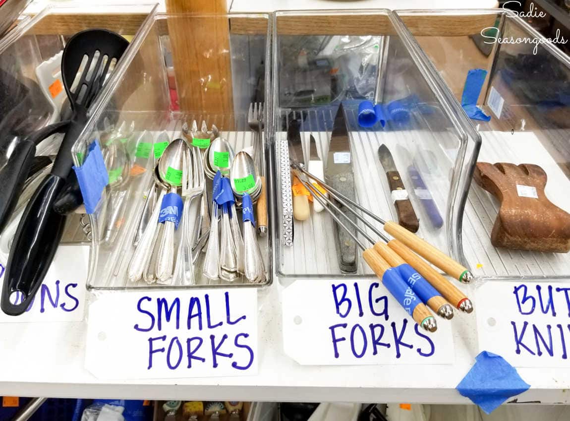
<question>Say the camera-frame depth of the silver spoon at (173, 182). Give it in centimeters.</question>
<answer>Estimated at 68.7 cm.</answer>
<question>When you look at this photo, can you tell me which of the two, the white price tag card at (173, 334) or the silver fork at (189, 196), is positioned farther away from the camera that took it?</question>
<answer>The silver fork is the more distant one.</answer>
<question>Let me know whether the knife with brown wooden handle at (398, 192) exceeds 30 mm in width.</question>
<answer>No</answer>
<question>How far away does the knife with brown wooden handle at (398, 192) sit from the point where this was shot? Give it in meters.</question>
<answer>The camera is 0.691 m from the knife with brown wooden handle at (398, 192).</answer>
